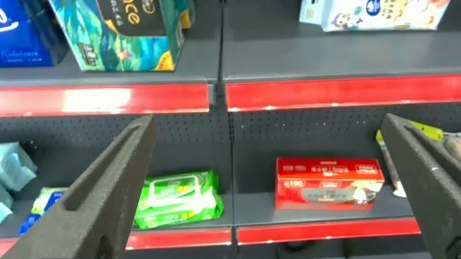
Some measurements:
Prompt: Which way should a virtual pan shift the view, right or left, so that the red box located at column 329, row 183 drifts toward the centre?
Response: Right

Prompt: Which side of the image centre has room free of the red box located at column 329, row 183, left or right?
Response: Left

